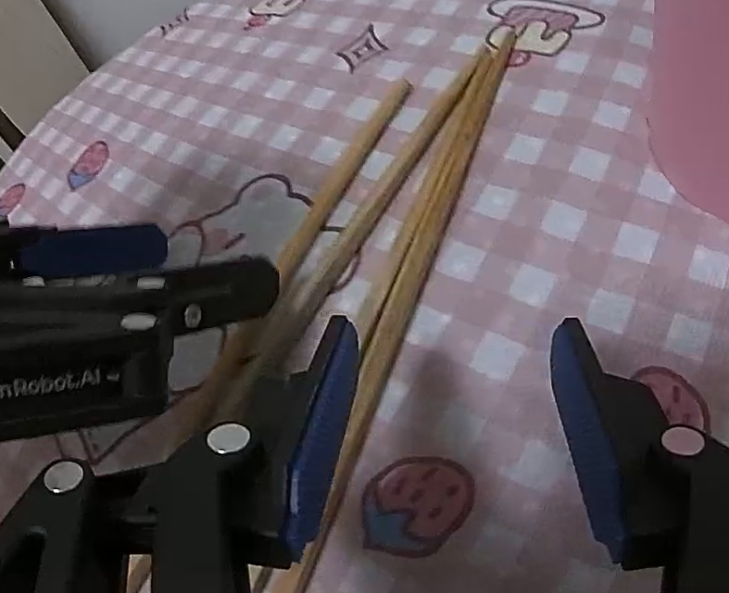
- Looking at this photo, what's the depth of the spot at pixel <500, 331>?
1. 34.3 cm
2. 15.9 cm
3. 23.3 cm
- 2
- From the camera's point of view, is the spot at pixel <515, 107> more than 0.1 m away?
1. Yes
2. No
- 1
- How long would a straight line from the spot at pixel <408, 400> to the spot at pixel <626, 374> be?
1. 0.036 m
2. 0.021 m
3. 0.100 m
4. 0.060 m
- 4
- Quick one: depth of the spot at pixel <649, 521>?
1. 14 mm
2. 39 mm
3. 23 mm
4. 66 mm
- 4
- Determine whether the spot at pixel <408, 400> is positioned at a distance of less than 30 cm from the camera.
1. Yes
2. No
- 1
